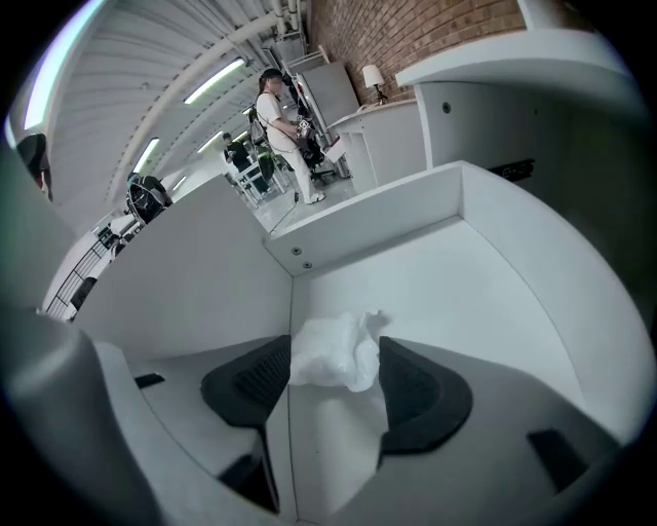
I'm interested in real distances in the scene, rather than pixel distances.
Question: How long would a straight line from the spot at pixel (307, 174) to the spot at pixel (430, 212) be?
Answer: approximately 1.84 m

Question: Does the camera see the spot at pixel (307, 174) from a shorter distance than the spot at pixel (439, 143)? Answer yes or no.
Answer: no

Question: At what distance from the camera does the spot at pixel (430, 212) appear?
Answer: approximately 0.25 m

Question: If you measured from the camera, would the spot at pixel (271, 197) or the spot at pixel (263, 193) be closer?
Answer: the spot at pixel (271, 197)

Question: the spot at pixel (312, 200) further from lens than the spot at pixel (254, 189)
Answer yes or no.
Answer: no

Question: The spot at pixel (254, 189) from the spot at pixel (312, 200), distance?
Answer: approximately 2.22 m

